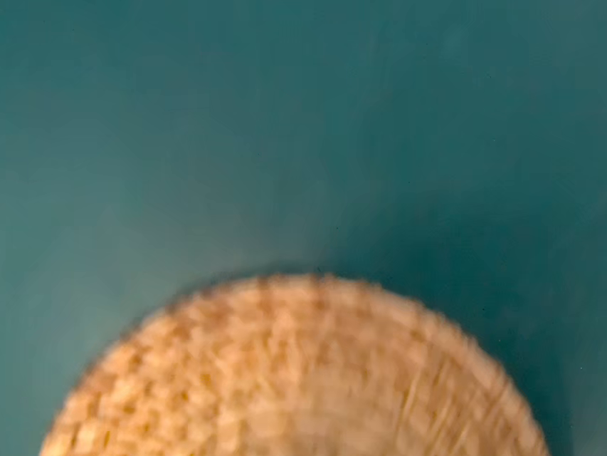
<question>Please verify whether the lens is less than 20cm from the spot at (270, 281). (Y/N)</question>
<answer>Y</answer>
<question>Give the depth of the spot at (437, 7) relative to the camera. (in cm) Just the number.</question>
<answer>8.5</answer>
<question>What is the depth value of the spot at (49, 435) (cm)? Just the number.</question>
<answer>10.9</answer>
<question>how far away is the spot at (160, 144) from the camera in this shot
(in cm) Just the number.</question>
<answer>9.9</answer>
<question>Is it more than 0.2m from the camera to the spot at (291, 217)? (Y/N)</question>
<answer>N</answer>
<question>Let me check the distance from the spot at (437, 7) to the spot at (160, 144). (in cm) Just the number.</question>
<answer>5.6</answer>
